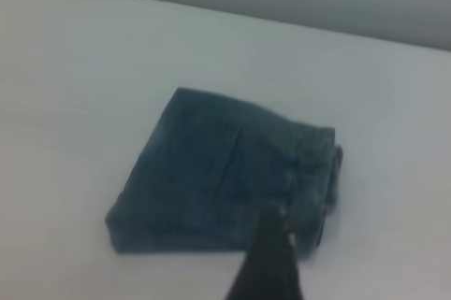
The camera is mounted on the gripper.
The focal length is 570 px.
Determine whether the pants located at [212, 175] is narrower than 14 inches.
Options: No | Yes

Yes

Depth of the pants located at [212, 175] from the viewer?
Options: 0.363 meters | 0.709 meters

0.709 meters

